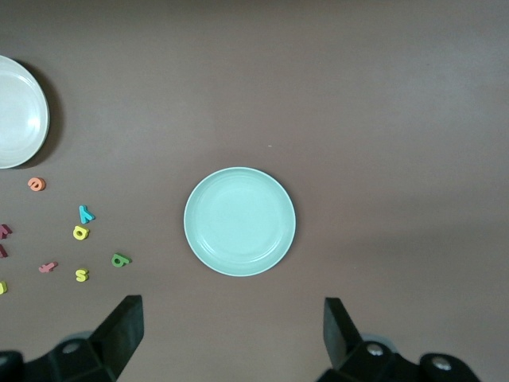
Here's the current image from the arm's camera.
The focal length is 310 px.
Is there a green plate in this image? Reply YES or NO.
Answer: YES
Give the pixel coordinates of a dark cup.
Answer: No dark cup in view, so I can't say.
